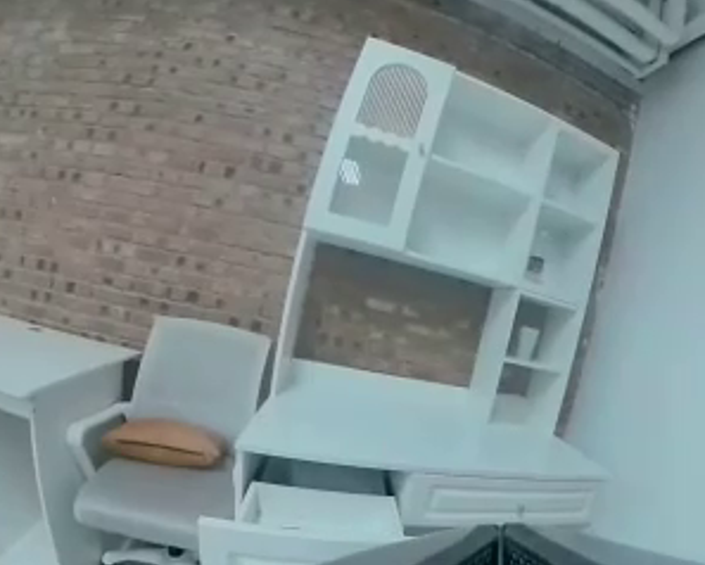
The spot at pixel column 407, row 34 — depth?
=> 1.5 m
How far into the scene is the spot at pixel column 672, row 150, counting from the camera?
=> 1.2 m
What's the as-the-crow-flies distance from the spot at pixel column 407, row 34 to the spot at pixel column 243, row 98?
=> 0.7 m
